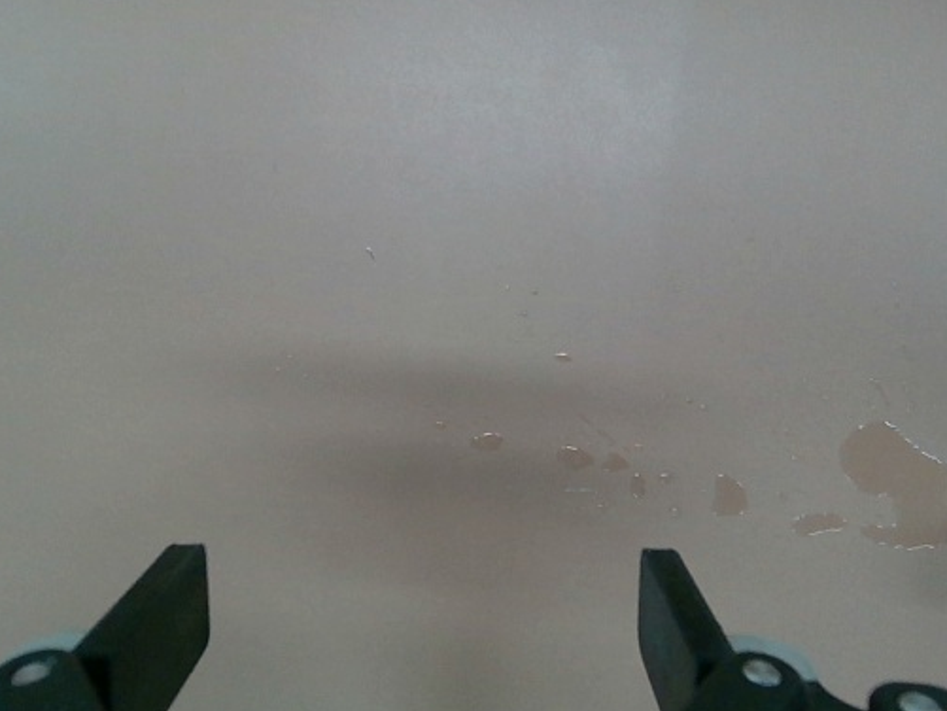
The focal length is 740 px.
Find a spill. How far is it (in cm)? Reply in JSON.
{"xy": [879, 460], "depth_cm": 60.5}
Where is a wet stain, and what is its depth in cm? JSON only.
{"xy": [813, 524], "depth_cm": 61.3}
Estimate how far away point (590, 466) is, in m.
0.615
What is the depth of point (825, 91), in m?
0.575
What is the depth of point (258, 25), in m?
0.587
